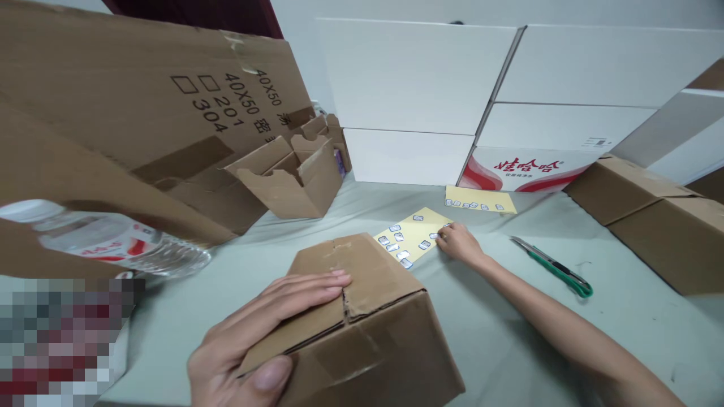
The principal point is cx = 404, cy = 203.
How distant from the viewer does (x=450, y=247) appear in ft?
1.171

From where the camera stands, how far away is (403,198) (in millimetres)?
554

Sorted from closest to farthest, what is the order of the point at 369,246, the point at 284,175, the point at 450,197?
the point at 369,246 → the point at 284,175 → the point at 450,197

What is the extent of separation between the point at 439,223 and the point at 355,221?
8.69 inches

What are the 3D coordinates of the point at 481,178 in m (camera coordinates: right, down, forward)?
(0.246, -0.106, 0.568)

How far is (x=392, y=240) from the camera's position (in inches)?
16.58

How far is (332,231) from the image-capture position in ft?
1.444

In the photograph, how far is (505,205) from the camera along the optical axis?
0.545 meters

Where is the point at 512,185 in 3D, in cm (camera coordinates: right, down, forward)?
(35.8, -7.9, 58.9)

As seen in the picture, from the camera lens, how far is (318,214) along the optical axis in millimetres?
452

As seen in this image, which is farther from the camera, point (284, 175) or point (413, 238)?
point (413, 238)

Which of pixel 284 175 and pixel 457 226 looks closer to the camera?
pixel 284 175

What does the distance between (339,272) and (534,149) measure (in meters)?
0.569

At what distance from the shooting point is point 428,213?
501mm

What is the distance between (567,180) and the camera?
0.561m

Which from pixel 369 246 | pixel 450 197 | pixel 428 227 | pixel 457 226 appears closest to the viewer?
pixel 369 246

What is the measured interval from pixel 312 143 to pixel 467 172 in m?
0.459

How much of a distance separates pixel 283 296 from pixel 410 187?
0.518m

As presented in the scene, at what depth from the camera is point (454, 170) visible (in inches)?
23.85

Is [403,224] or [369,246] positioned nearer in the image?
[369,246]

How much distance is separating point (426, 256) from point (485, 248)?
145 mm

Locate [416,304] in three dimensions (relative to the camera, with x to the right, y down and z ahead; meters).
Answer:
(0.009, 0.092, 0.124)

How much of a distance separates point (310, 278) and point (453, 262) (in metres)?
0.305
